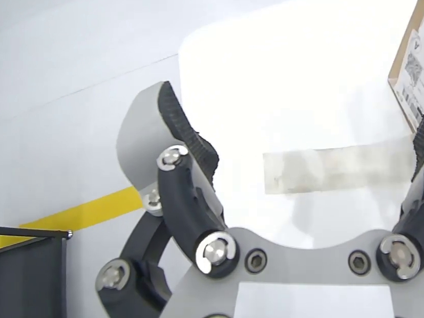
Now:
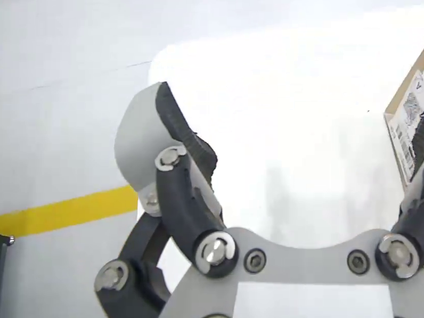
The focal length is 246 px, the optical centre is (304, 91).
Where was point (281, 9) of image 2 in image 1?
out of view
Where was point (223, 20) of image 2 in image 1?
[234, 6]
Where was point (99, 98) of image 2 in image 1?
[130, 95]
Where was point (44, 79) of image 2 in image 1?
[77, 84]
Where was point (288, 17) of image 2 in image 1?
out of view
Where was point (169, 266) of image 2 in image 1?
hidden
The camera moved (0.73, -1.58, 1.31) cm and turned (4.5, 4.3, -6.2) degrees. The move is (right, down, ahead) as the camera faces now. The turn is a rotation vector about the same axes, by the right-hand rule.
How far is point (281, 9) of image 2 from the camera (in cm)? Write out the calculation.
Match in image 1: out of view, so can't triangulate
Depth ≈ 139.9 cm
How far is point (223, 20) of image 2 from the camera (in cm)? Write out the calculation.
Match in image 1: (234, 6)
Lens distortion: small
Without the rotation = (234, 6) rotated by (-4.5, -4.3, 6.2) degrees = (224, 17)
Parallax in y = 17 − 20 = -3 px, too small to triangulate
Depth ≈ 134.1 cm
